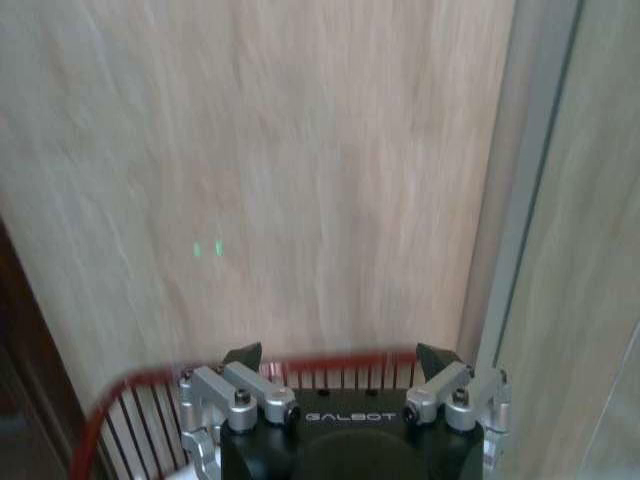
**Question:** Where along the depth axis is the spot at (460, 300), counting from the camera (millimeters)?
**Answer:** 401 mm

**Question:** Where along the depth axis is the spot at (357, 184), counting from the camera (millimeters)?
**Answer:** 339 mm

**Question:** Where along the depth axis is the spot at (588, 263), counting from the camera (millimeters)?
**Answer:** 385 mm

**Question:** Where along the depth axis is the spot at (401, 105), counting from the camera (millimeters)?
**Answer:** 314 mm

**Question:** Where along the depth axis is the spot at (351, 258), counting from the camera (millimeters)?
**Answer:** 370 mm

**Question:** Where along the depth axis is the spot at (48, 281), counting from the camera (millimeters)?
**Answer:** 354 mm

**Question:** What's the depth of the spot at (163, 210) in this frame (millimeters)?
**Answer:** 334 mm

**Question:** For the log: distance between the spot at (357, 184) and the spot at (460, 300) (millimeters)?
**Answer:** 177 mm

